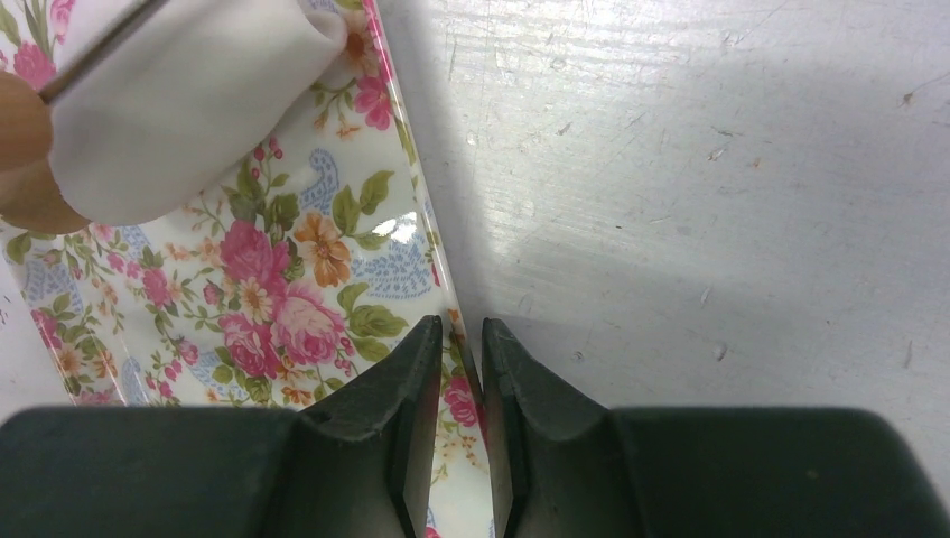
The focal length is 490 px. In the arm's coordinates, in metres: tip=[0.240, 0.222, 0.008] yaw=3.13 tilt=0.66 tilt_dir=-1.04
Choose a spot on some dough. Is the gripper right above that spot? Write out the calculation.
Dough: at (189, 94)
Spot straight below the gripper: (462, 326)
Gap right in the picture ≈ -0.065 m
Gap up in the picture ≈ 0.068 m
Picture right, in the arm's axes = (cos(yaw), sin(yaw)) = (cos(3.13), sin(3.13)) = (-1.000, 0.012)
Picture up, in the arm's axes = (-sin(yaw), cos(yaw)) = (-0.012, -1.000)
Move = gap right × picture right + gap up × picture up = -0.065 × (-1.000, 0.012) + 0.068 × (-0.012, -1.000) = (0.064, -0.069) m
New position = tip + move = (0.240, 0.222) + (0.064, -0.069) = (0.304, 0.153) m
Length of the move = √(0.064² + (-0.069)²) = 0.094 m
Lined up (within 0.02 m)? 0.094 ≥ 0.02, so no
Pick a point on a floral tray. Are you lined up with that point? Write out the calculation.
Floral tray: at (235, 303)
Spot straight below the gripper: (462, 326)
Gap right in the picture ≈ -0.096 m
Gap up in the picture ≈ -0.007 m (measured parallel to the ground, though from here the point appears above the landing spot)
Picture right, in the arm's axes = (cos(yaw), sin(yaw)) = (cos(3.13), sin(3.13)) = (-1.000, 0.012)
Picture up, in the arm's axes = (-sin(yaw), cos(yaw)) = (-0.012, -1.000)
Move = gap right × picture right + gap up × picture up = -0.096 × (-1.000, 0.012) + (-0.007) × (-0.012, -1.000) = (0.096, 0.006) m
New position = tip + move = (0.240, 0.222) + (0.096, 0.006) = (0.336, 0.228) m
Length of the move = √(0.096² + 0.006²) = 0.096 m
Lined up (within 0.02 m)? 0.096 ≥ 0.02, so no
